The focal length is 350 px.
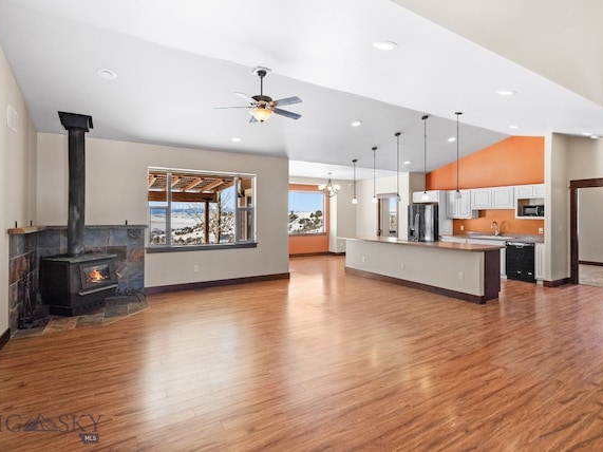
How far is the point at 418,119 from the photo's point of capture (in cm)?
627

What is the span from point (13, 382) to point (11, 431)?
32.9 inches

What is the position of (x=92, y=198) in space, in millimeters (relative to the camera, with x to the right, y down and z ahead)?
(-3443, -462, 5939)

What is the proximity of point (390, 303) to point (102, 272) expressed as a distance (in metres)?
4.37

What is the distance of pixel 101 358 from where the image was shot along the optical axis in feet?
11.3

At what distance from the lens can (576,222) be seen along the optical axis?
6.87 m

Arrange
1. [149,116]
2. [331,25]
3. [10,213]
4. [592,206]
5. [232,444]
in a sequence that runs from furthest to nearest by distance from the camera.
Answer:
[592,206] > [149,116] > [10,213] > [331,25] > [232,444]

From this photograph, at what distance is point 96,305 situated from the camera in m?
5.25

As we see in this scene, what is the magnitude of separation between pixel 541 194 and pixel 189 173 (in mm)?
7059

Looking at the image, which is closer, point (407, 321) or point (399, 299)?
point (407, 321)

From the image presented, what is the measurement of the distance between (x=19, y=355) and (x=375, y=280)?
5874 mm

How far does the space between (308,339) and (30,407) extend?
2.42 m

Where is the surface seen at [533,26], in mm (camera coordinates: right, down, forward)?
(1668, -1428, 2478)

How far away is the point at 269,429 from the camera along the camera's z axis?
2.26m

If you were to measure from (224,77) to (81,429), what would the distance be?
3769 millimetres

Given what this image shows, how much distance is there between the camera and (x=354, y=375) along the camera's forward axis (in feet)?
9.86

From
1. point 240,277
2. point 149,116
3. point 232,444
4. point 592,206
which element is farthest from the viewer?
point 592,206

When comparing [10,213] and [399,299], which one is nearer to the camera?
[10,213]

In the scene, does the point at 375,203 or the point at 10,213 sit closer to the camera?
the point at 10,213

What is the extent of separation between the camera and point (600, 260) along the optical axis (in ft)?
29.1

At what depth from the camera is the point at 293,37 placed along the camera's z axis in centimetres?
287

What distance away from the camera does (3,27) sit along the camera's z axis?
131 inches

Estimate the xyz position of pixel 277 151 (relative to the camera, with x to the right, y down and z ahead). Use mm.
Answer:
(-488, -1519, 7223)
